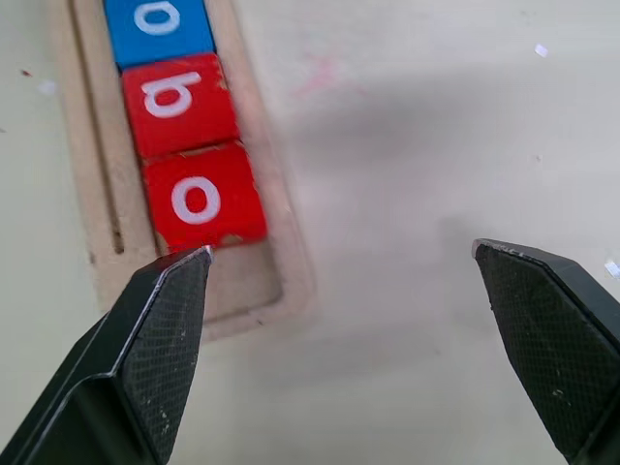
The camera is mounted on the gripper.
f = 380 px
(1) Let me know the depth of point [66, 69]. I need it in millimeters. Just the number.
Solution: 122
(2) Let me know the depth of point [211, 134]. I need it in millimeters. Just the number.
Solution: 117
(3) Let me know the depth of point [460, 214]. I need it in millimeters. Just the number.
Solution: 126
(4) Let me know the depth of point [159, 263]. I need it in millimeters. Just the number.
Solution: 78
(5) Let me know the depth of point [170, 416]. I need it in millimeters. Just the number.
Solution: 69
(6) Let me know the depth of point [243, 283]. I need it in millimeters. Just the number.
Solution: 113
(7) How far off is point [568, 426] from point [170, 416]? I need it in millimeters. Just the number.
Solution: 71
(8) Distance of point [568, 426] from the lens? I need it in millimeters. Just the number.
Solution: 66
